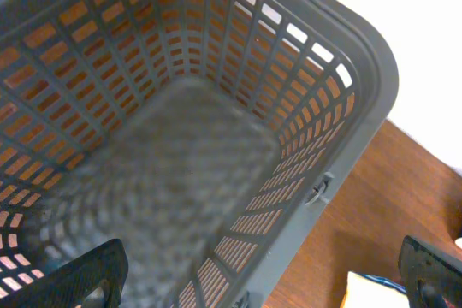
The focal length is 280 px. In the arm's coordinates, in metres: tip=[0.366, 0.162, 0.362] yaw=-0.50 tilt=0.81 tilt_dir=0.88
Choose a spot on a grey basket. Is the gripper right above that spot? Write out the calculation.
Grey basket: at (189, 111)
Going straight down, the gripper lands at: (220, 250)
Gap right in the picture ~ -0.062 m
Gap up in the picture ~ 0.224 m
Picture right, in the arm's axes = (cos(yaw), sin(yaw)) = (cos(-0.50), sin(-0.50)) = (0.878, -0.479)
Picture up, in the arm's axes = (-sin(yaw), cos(yaw)) = (0.479, 0.878)
Move = gap right * picture right + gap up * picture up = -0.062 * (0.878, -0.479) + 0.224 * (0.479, 0.878) = (0.053, 0.226) m
New position = tip + move = (0.366, 0.162) + (0.053, 0.226) = (0.419, 0.388) m
Length of the move = sqrt(0.053**2 + 0.226**2) = 0.232 m
Lined up (within 0.02 m)? 0.232 >= 0.02, so no
